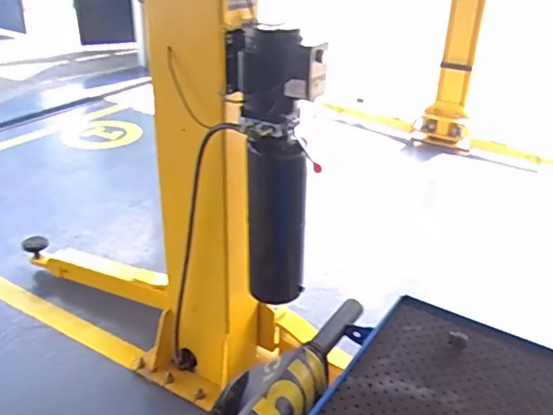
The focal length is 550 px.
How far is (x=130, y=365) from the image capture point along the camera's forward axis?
2188 millimetres

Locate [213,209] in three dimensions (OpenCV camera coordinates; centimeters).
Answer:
(-20.9, 0.8, 181.5)

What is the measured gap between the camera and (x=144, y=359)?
2.15 meters

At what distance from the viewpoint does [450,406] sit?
74.1cm

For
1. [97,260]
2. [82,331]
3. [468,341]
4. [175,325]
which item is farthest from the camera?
[97,260]

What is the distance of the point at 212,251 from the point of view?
1.91 meters

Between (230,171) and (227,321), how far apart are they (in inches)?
23.18

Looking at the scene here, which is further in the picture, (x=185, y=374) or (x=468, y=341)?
(x=185, y=374)

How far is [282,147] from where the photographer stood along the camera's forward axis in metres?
1.63

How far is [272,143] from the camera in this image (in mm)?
1610

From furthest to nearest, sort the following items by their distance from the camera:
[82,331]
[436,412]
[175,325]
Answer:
[82,331] → [175,325] → [436,412]

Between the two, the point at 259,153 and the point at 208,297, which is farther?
the point at 208,297

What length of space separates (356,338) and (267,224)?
0.82 m

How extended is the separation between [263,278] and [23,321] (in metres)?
1.27

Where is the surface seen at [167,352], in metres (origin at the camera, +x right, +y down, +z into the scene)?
(-0.423, 0.562, 2.126)

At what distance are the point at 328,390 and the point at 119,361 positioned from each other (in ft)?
5.48

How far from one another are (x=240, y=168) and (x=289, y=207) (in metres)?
0.22

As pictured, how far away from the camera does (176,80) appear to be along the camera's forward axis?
6.142 ft

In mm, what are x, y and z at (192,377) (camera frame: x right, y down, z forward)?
(-330, 668, 2147)

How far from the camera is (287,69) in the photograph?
149.3cm

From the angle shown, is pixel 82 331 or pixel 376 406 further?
pixel 82 331

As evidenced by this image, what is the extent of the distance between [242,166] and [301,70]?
39.6 cm

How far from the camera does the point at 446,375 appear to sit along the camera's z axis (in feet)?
2.60
